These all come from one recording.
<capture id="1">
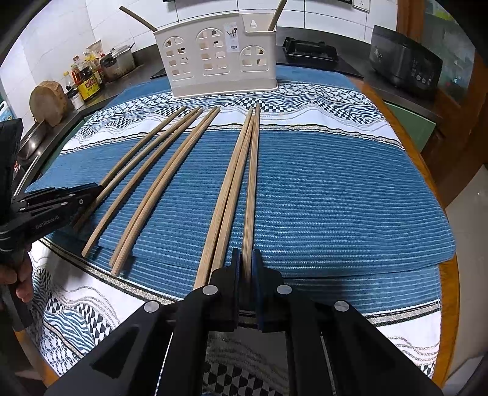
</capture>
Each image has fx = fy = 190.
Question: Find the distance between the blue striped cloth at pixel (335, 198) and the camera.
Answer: 14.6cm.

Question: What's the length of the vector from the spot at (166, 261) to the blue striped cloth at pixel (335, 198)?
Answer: 14.7cm.

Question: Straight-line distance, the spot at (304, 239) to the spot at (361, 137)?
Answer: 15.4cm.

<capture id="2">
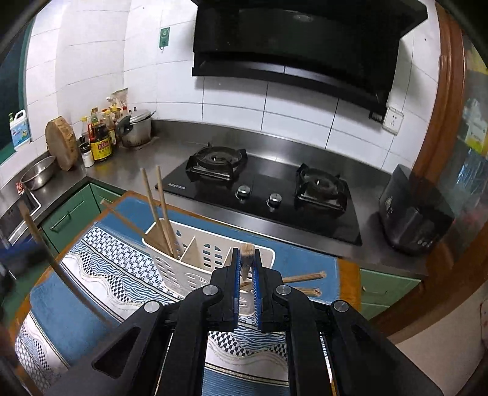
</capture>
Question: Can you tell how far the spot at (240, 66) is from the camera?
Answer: 66.4cm.

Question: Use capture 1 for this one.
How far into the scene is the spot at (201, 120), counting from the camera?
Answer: 22.9cm.

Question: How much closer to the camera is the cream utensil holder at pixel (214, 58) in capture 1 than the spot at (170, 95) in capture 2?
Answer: 65.1cm.

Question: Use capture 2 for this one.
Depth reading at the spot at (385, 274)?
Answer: 46.6cm.

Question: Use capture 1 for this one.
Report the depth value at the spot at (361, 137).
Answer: 18.4cm.

